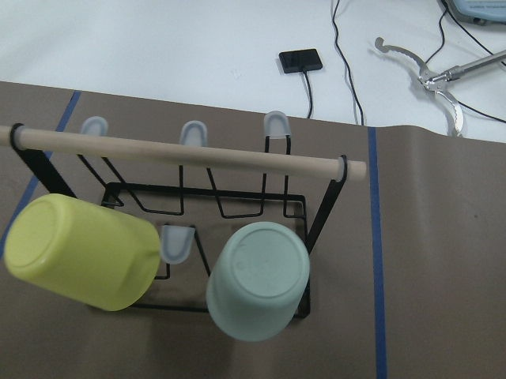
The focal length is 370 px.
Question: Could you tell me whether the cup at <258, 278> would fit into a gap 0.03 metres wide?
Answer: Nope.

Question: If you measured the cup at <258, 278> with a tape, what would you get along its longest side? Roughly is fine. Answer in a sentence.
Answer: Lengthwise, the cup at <258, 278> comes in at around 0.09 metres.

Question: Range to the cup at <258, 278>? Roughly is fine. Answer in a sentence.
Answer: The picture puts the cup at <258, 278> at a depth of 0.22 metres.

